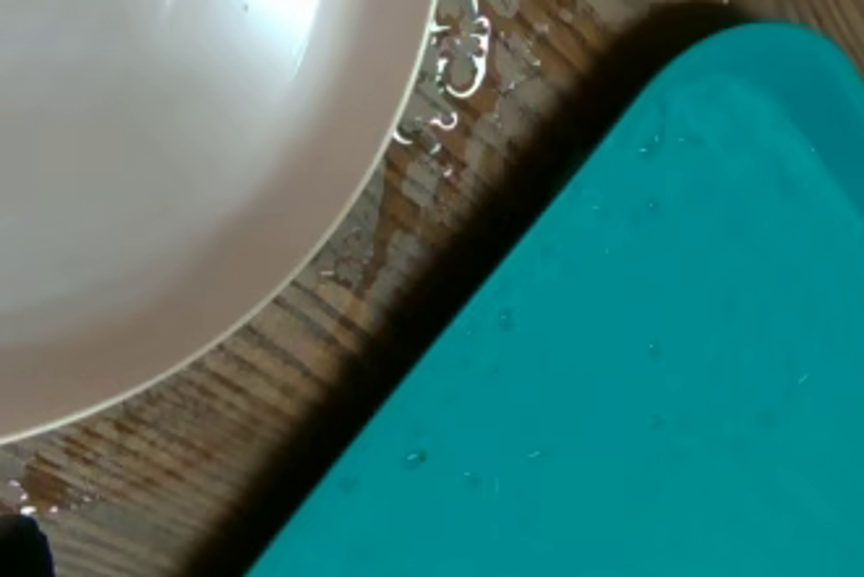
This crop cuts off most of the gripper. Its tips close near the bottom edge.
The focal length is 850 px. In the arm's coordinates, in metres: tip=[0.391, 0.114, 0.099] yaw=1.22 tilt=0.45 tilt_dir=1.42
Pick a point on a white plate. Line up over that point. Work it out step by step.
White plate: pixel (24, 14)
Spot straight below the gripper: (279, 298)
Offset right in the picture: about -0.037 m
Offset up in the picture: about 0.051 m
Picture right, in the arm's axes = (cos(yaw), sin(yaw)) = (cos(1.22), sin(1.22)) = (0.344, 0.939)
Picture up, in the arm's axes = (-sin(yaw), cos(yaw)) = (-0.939, 0.344)
Move = offset right * picture right + offset up * picture up = -0.037 * (0.344, 0.939) + 0.051 * (-0.939, 0.344) = (-0.061, -0.017) m
New position = tip + move = (0.391, 0.114) + (-0.061, -0.017) = (0.330, 0.097) m
Distance to move = sqrt((-0.061)^2 + (-0.017)^2) = 0.063 m
Lined up before the move (within 0.02 m)? 0.063 >= 0.02, so no
